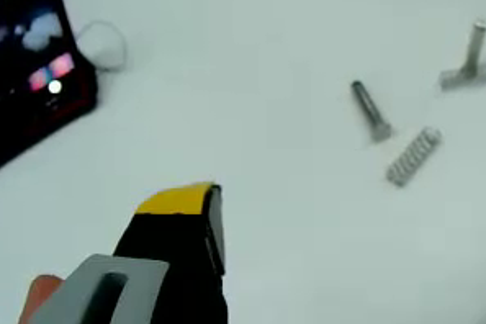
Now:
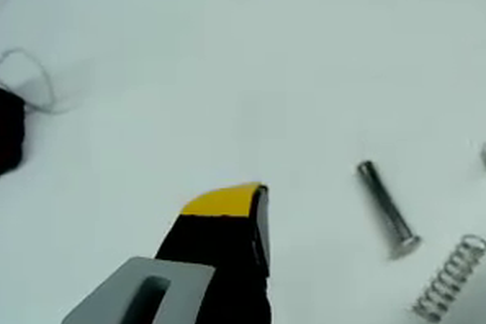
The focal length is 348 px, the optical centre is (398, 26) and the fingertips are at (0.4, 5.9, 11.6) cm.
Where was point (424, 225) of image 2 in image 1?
[396, 119]
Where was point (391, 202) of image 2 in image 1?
[373, 106]
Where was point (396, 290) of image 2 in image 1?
[372, 165]
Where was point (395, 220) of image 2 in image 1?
[374, 114]
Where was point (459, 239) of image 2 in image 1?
[420, 130]
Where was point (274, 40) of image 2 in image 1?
[295, 11]
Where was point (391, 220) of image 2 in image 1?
[371, 115]
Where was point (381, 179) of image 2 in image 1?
[367, 94]
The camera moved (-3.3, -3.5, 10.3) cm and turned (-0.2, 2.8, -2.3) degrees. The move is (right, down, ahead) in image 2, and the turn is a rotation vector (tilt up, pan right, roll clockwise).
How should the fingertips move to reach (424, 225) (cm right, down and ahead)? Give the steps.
In image 1: (396, 119)
Lens distortion: too large to triangulate
Estimated depth: about 17.3 cm
Right of the camera: about 1.5 cm
Down from the camera: about 11.2 cm
From the fingertips = (right, down, depth) - fingertips = (1.5, 11.2, 17.3) - (0.4, 5.9, 11.6) = (1.1, 5.3, 5.7) cm
Would closing now pinch that exact spot? no
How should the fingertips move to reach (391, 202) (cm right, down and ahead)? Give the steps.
In image 1: (373, 106)
Lens distortion: too large to triangulate
Estimated depth: about 17.3 cm
Right of the camera: about -0.3 cm
Down from the camera: about 9.6 cm
From the fingertips = (right, down, depth) - fingertips = (-0.3, 9.6, 17.3) - (0.4, 5.9, 11.6) = (-0.7, 3.7, 5.7) cm
Would closing now pinch that exact spot? no
